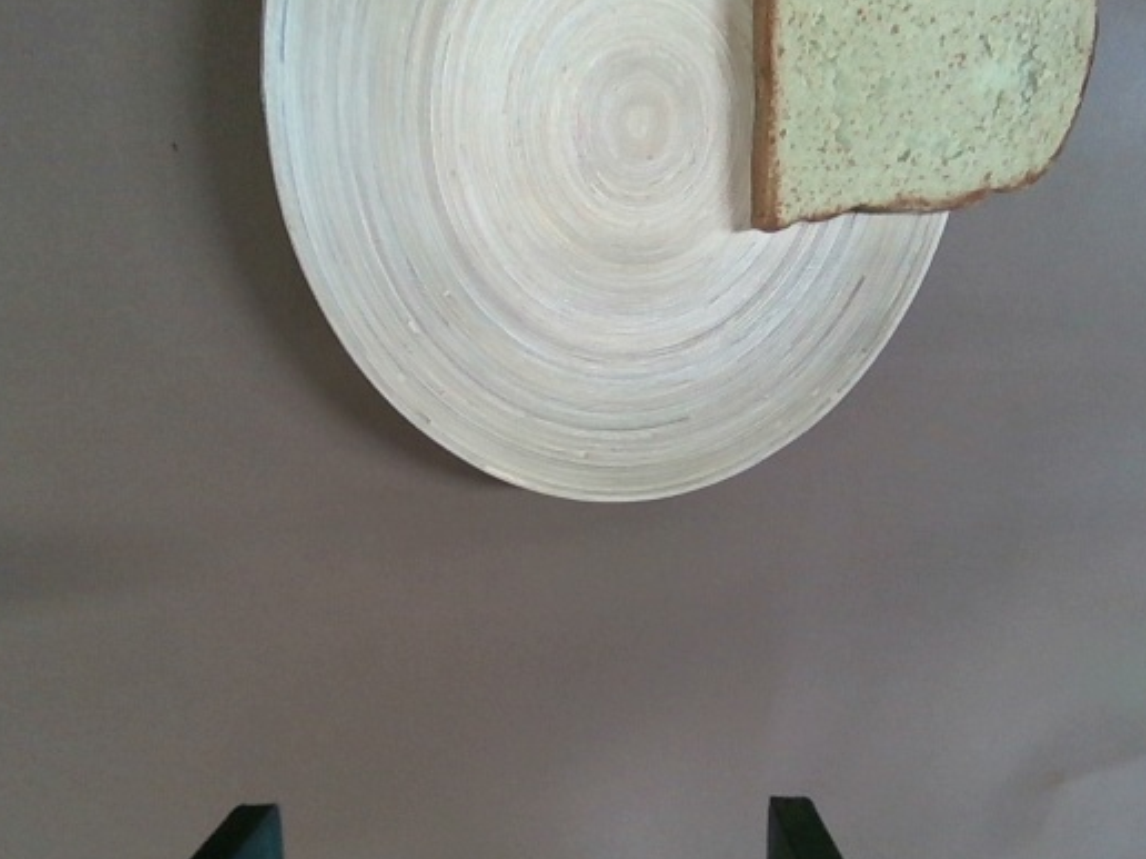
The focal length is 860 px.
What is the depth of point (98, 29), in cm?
26.6
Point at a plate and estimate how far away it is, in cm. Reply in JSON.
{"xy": [514, 132], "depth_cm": 32.5}
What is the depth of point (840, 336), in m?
0.405
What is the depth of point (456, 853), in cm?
45.8
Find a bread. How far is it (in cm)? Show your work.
Pixel: (922, 76)
Edges: (756, 92), (1082, 92)
Size in pixels = 1082 - 756 = 326 px
True size ~ 14.1 cm
Distance = focal length * true size / size in pixels = 860 * 14.1 / 326 = 37.2 cm
